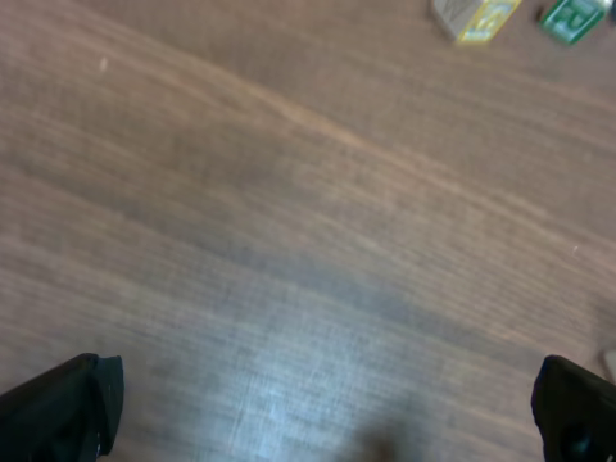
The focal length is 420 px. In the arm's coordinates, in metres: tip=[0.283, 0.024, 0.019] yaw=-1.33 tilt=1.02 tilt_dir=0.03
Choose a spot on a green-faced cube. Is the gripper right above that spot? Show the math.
Green-faced cube: at (571, 18)
Spot straight below the gripper: (275, 398)
Offset right in the image ~ 0.181 m
Offset up in the image ~ 0.240 m
Image right, in the arm's axes = (cos(yaw), sin(yaw)) = (cos(-1.33), sin(-1.33)) = (0.238, -0.971)
Image up, in the arm's axes = (-sin(yaw), cos(yaw)) = (0.971, 0.238)
Move = offset right * image right + offset up * image up = 0.181 * (0.238, -0.971) + 0.240 * (0.971, 0.238) = (0.276, -0.119) m
Goal = tip + move = (0.283, 0.024) + (0.276, -0.119) = (0.559, -0.095) m
Length of the move = sqrt(0.276**2 + (-0.119)**2) = 0.301 m
Lined up (within 0.02 m)? 0.301 >= 0.02, so no
